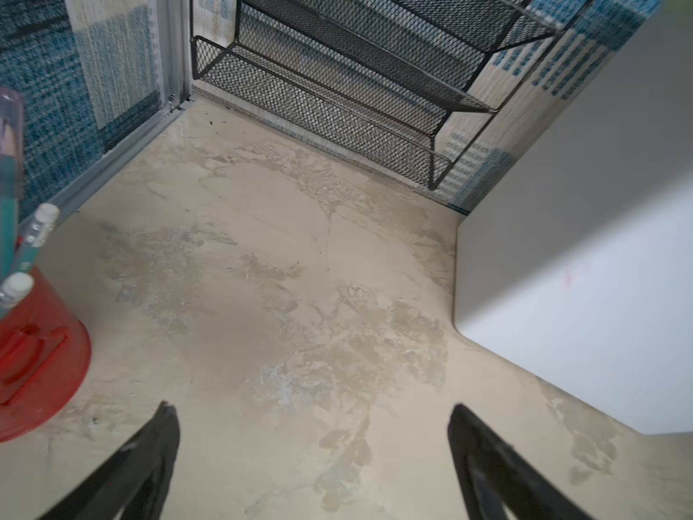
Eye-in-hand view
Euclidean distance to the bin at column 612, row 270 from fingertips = 0.267 meters.
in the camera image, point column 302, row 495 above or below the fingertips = Below.
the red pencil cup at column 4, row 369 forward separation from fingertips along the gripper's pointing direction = 0.037 meters.
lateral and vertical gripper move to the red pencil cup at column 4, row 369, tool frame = Left by 0.148 meters; down by 0.020 meters.
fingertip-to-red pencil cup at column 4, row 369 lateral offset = Left by 0.148 meters.
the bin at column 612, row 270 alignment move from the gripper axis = Right by 0.230 meters; down by 0.025 meters.
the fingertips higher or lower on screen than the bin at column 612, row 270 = Lower.
